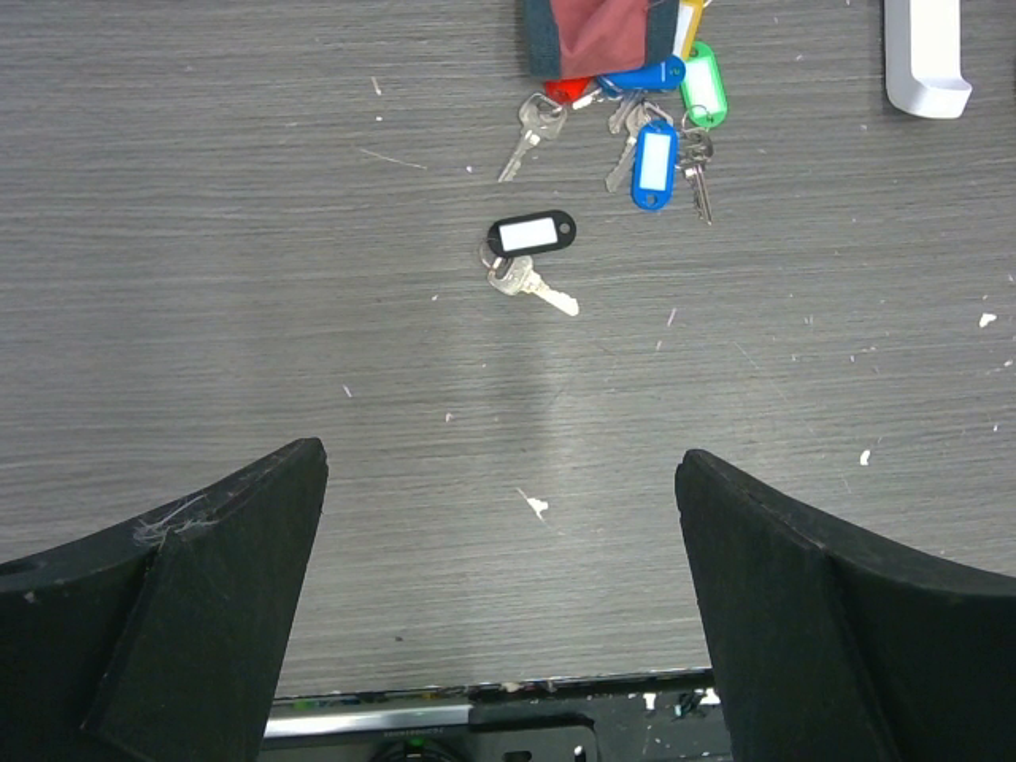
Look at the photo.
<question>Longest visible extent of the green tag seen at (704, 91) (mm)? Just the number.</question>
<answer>47</answer>
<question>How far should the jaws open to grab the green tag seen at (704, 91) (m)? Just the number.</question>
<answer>0.023</answer>
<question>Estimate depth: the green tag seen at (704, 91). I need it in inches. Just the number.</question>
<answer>13.4</answer>
